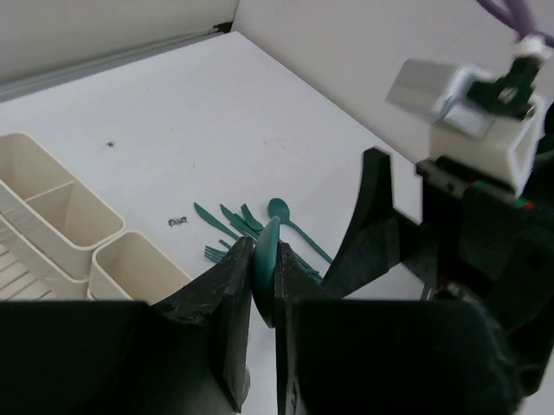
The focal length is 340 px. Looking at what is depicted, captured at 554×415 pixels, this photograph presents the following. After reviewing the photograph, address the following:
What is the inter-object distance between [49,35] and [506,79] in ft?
2.132

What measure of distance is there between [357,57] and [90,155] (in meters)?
0.607

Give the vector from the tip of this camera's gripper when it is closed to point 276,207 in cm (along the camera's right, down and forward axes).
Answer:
(0.5, -2.1, 42.1)

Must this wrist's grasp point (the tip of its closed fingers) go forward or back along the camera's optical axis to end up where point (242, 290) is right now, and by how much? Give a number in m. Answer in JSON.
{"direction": "back", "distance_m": 0.040}

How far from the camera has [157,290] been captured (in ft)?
0.936

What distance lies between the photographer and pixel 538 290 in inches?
5.49

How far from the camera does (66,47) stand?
22.73 inches

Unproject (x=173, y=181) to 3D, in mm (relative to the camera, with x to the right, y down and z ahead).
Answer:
(-162, -45, 531)

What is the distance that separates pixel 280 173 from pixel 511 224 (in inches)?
19.48

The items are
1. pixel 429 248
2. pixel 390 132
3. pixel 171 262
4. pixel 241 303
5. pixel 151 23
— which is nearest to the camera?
pixel 241 303

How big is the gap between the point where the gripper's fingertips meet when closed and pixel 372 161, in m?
0.115

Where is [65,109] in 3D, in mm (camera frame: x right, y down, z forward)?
(-334, -160, 531)

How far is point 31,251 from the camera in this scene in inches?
10.87

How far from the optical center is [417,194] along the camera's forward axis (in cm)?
77.0

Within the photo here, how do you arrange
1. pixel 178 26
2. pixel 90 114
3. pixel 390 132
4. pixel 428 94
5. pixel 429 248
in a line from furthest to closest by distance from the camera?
1. pixel 390 132
2. pixel 178 26
3. pixel 90 114
4. pixel 429 248
5. pixel 428 94

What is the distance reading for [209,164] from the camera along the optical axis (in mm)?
581

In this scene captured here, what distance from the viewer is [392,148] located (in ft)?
2.801

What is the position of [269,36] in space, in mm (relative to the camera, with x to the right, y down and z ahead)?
(-19, -446, 866)

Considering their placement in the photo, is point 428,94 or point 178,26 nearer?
point 428,94

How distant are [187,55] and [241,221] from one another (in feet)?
1.431

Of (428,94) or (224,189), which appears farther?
(224,189)

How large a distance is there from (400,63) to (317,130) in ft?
0.758

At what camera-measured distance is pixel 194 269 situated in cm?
46.1

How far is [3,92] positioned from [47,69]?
0.094 metres

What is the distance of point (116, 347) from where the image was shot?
3.5cm

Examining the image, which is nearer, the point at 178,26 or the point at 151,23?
the point at 151,23

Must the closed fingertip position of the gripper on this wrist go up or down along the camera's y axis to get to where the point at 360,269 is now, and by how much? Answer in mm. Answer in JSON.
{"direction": "down", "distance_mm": 27}
